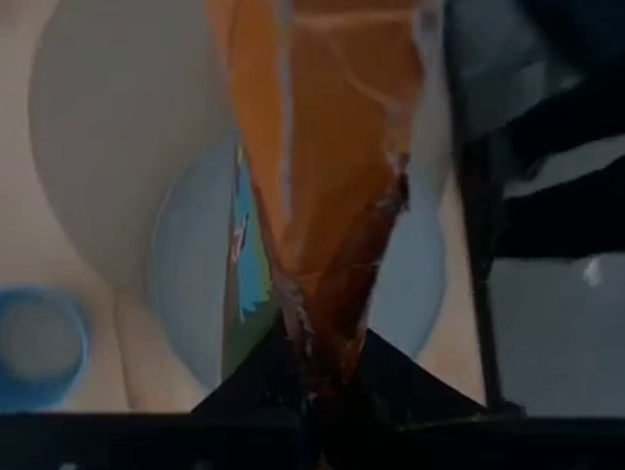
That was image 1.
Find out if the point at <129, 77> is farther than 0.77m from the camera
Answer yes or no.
no
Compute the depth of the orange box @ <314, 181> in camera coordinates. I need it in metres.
about 0.063m
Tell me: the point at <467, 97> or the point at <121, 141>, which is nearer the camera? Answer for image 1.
the point at <121, 141>
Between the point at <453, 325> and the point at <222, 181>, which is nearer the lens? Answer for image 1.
the point at <222, 181>
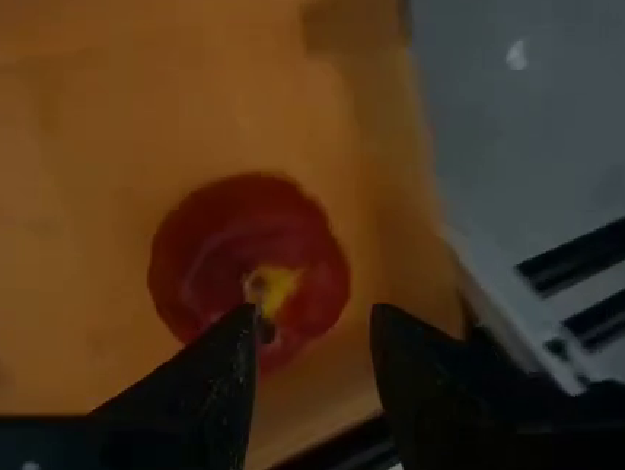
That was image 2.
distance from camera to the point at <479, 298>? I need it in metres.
about 0.208m
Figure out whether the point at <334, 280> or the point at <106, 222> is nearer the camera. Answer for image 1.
the point at <334, 280>
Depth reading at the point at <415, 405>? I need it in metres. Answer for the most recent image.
about 0.081m
